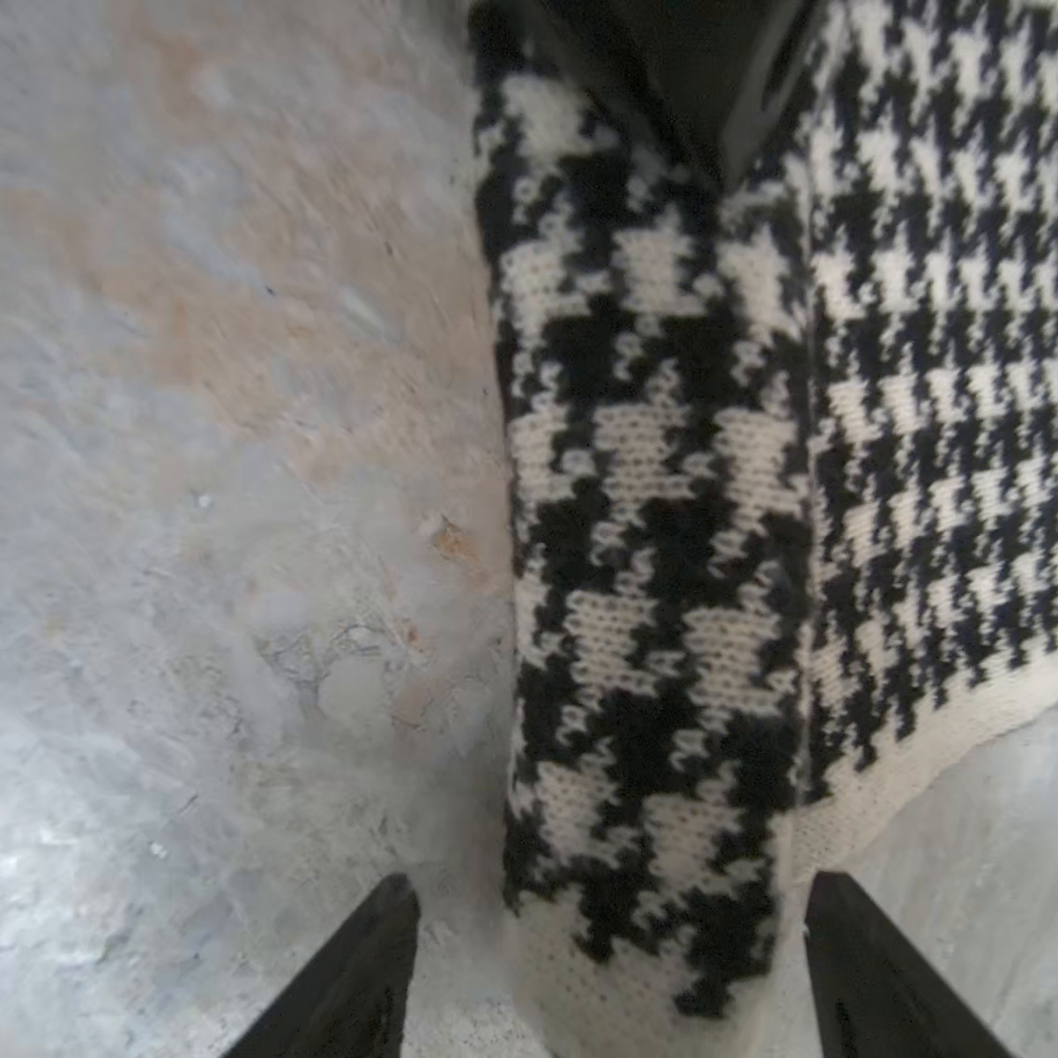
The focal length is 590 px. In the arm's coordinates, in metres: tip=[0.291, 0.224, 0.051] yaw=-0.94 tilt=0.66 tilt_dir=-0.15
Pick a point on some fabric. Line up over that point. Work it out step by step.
Fabric: pixel (869, 391)
Spot straight below the gripper: (618, 893)
Error right in the image ≈ 0.091 m
Error up in the image ≈ 0.092 m
Image right, in the arm's axes = (cos(yaw), sin(yaw)) = (cos(-0.94), sin(-0.94)) = (0.590, -0.808)
Image up, in the arm's axes = (-sin(yaw), cos(yaw)) = (0.808, 0.590)
Move = error right * image right + error up * image up = 0.091 * (0.590, -0.808) + 0.092 * (0.808, 0.590) = (0.128, -0.019) m
Goal = tip + move = (0.291, 0.224) + (0.128, -0.019) = (0.419, 0.205) m
Distance to move = sqrt(0.128^2 + (-0.019)^2) = 0.129 m
Lined up before the move (within 0.02 m)? 0.129 >= 0.02, so no
